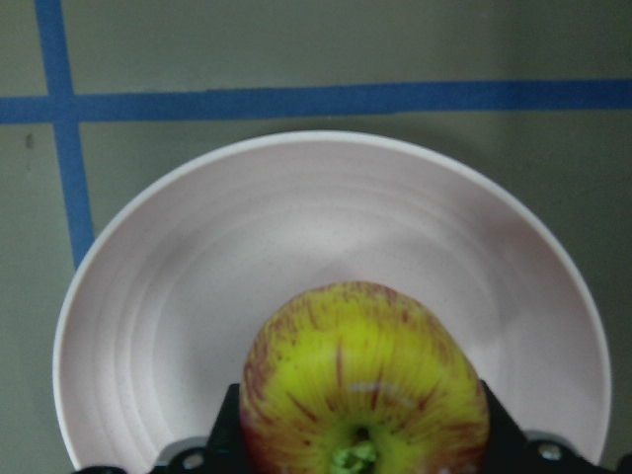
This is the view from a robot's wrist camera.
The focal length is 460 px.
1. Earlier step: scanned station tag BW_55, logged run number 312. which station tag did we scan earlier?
The station tag scanned earlier was BW_55.
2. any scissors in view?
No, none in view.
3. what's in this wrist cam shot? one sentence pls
A gripper at the bottom edge is at an apple over a round, shallow dish, on a surface marked with strips of tape.
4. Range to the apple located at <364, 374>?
~11.2 centimeters.
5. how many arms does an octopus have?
An octopus has eight arms.
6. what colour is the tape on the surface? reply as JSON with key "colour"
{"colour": "blue"}
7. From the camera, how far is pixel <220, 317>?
~18.1 centimeters.
